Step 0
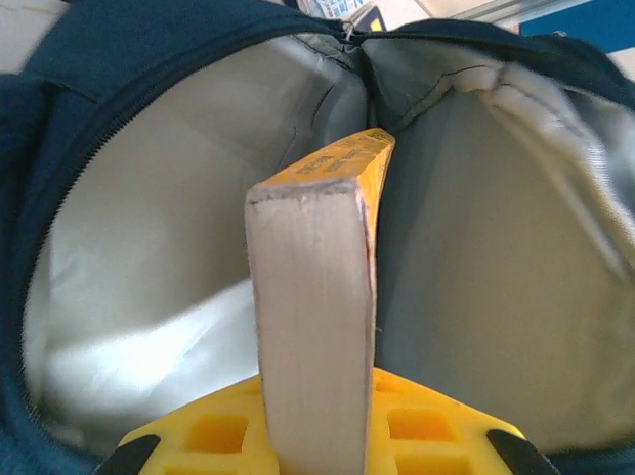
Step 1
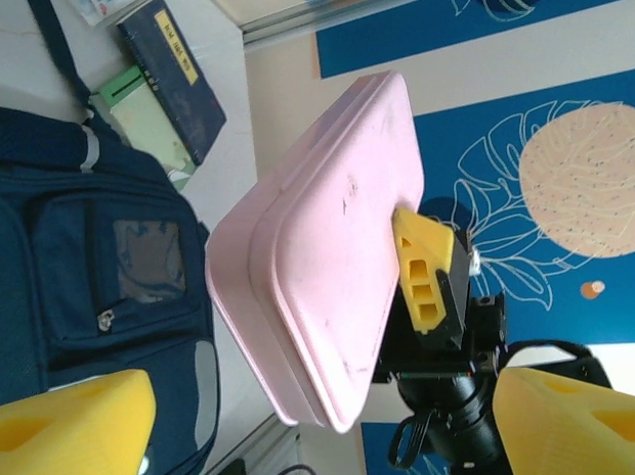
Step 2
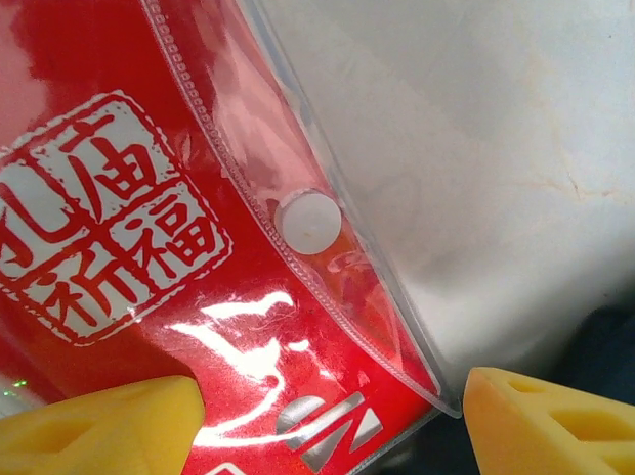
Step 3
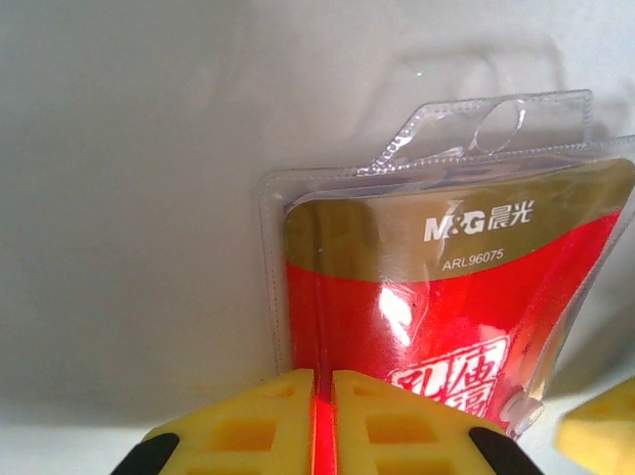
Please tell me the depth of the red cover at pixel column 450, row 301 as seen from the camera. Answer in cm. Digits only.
8.9
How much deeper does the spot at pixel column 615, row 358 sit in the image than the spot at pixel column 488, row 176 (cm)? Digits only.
7.8
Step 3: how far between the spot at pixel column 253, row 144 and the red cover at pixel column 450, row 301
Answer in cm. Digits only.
5.5
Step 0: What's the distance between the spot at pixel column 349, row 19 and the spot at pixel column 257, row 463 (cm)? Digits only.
56.9
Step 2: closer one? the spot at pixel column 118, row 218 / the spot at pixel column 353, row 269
spot at pixel column 118, row 218
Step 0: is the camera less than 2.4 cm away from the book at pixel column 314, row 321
No
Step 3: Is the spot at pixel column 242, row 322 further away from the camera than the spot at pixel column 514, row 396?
No
